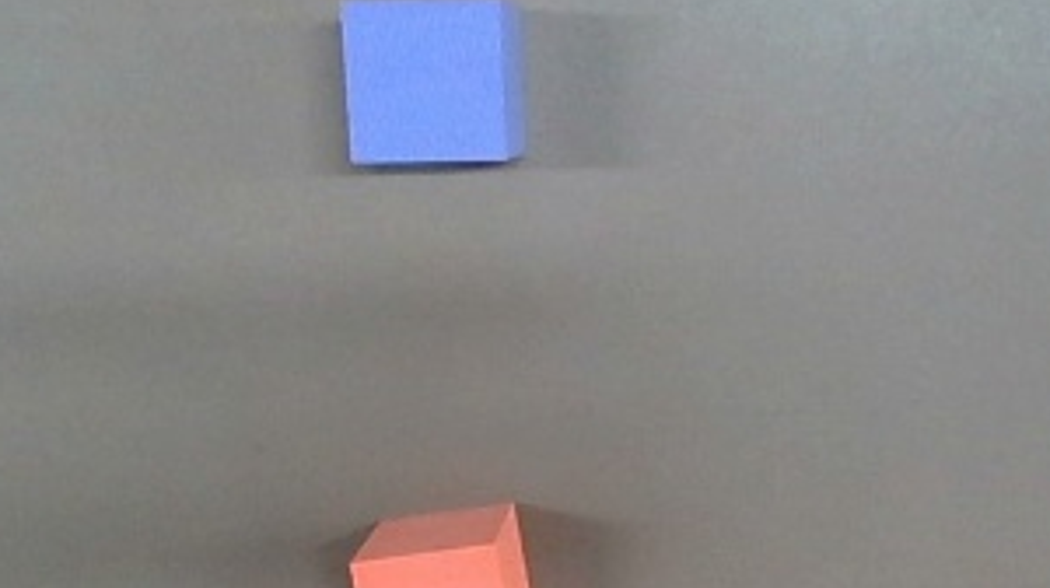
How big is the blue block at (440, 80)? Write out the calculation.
Actual size ~ 6.5 cm
Opposite edges: (346, 84), (518, 78)
Apparent size = sqrt((518 - 346)**2 + (84 - 78)**2) = 172 px
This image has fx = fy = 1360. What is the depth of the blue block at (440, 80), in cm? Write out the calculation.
Distance = focal length * actual size / apparent size = 1360 * 6.5 / 172 = 51.4 cm
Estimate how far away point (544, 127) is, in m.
0.570
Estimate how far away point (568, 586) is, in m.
0.621
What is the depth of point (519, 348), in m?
0.594
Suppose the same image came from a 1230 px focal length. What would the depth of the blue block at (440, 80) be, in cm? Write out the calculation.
Distance = focal length * actual size / apparent size = 1230 * 6.5 / 172 = 46.5 cm
